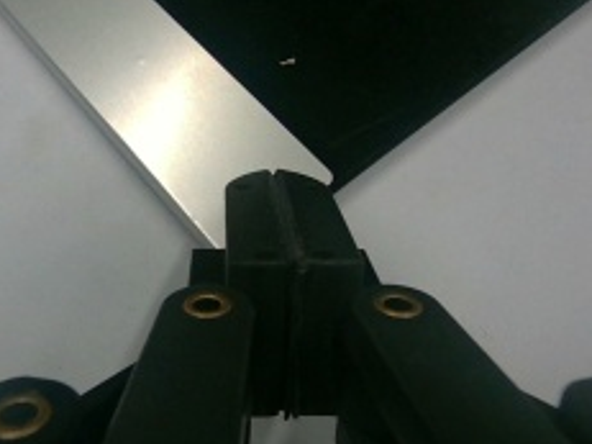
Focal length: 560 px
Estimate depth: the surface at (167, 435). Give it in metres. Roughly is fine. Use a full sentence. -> Relative to the camera, the surface at (167, 435) sits at a depth of 0.05 m.
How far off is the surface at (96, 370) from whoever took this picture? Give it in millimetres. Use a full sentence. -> Along the camera's viewing axis, the surface at (96, 370) is 97 mm out.
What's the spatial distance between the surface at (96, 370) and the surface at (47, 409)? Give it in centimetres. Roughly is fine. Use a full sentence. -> The actual distance between the surface at (96, 370) and the surface at (47, 409) is close to 4 cm.
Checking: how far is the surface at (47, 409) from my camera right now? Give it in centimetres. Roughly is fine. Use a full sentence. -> The surface at (47, 409) appears at a camera distance of 6 cm.
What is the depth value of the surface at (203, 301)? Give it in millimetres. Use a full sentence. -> Measured from the camera, the surface at (203, 301) is 74 mm away.
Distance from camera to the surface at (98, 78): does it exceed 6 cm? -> yes
